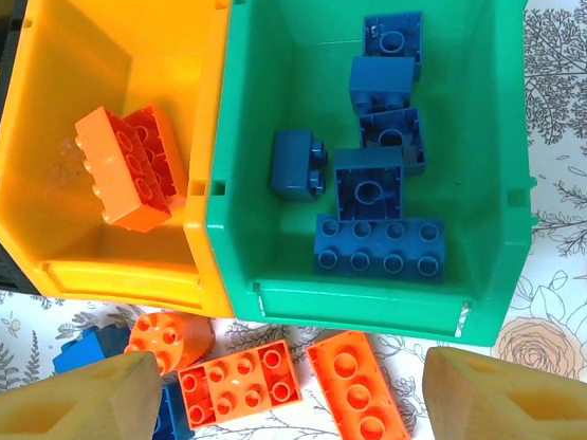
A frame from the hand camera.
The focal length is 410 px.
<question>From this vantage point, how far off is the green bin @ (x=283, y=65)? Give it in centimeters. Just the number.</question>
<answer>23.1</answer>
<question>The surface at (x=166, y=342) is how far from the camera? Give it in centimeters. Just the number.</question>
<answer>20.5</answer>
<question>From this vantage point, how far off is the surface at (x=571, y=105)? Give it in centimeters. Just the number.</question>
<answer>21.8</answer>
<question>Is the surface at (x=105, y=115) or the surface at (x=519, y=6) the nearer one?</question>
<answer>surface at (x=519, y=6)</answer>
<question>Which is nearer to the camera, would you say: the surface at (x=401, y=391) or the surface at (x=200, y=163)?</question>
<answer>surface at (x=200, y=163)</answer>
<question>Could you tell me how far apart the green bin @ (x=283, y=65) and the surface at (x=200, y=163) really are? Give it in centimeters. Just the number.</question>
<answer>9.2</answer>
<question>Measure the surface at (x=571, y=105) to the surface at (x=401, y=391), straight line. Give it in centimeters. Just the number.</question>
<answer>17.5</answer>
